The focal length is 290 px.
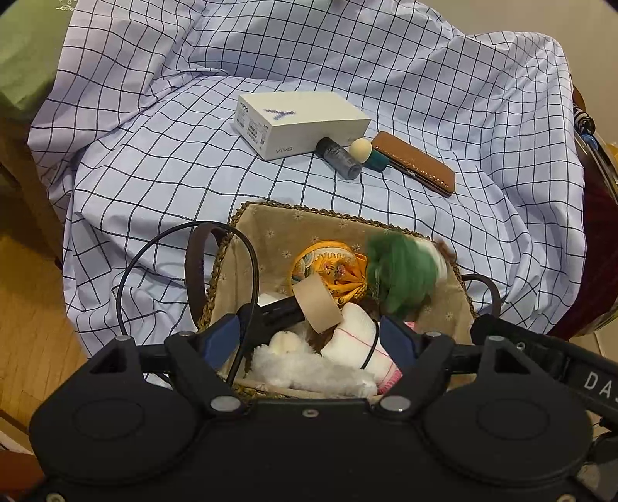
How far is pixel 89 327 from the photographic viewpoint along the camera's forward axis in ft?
0.90

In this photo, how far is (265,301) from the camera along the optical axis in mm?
260

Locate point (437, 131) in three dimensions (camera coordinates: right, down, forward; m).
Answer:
(0.279, -0.264, 0.552)

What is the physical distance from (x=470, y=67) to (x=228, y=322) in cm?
65.0

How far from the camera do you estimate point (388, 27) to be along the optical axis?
443mm

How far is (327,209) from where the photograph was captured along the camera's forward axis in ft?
1.04

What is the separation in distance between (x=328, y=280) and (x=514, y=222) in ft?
1.10

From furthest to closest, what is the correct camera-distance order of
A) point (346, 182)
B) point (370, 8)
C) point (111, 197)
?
point (370, 8), point (346, 182), point (111, 197)

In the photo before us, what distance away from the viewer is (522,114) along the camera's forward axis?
17.43 inches

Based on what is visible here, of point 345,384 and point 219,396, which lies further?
point 345,384

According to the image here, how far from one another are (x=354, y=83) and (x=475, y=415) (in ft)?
2.08

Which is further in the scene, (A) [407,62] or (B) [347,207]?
(A) [407,62]

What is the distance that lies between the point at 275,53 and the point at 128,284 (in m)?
0.50

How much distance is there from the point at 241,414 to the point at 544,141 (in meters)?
0.60

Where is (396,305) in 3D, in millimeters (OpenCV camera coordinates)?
(81, 53, 264)

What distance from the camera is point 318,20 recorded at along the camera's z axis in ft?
1.43

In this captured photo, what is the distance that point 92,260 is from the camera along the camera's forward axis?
0.28 m

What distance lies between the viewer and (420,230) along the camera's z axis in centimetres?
33.8

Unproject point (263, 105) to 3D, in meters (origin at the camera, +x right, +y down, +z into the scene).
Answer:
(-0.063, -0.187, 0.334)

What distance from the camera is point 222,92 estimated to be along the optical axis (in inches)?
17.32

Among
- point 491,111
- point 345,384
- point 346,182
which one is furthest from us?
point 491,111

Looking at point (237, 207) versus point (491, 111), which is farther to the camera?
point (491, 111)

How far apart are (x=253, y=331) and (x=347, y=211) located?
0.18 meters
